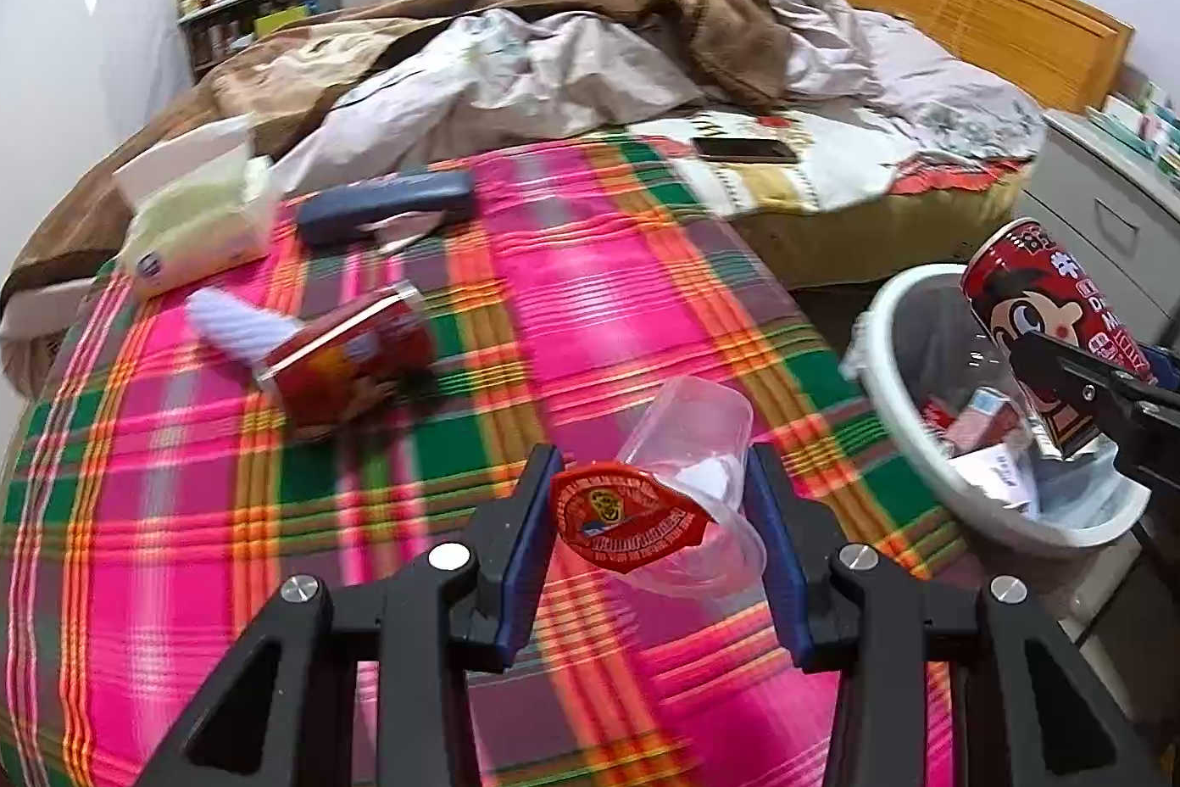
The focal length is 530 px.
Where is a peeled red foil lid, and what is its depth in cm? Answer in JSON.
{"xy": [630, 520], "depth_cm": 9.2}
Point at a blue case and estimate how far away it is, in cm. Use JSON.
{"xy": [388, 206], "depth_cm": 33.0}
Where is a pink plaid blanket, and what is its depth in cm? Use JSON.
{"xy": [575, 291], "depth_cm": 31.2}
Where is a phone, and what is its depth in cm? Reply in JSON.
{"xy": [744, 151], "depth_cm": 75.0}
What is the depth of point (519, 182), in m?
0.40
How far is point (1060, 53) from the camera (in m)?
0.83
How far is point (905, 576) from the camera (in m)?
0.07
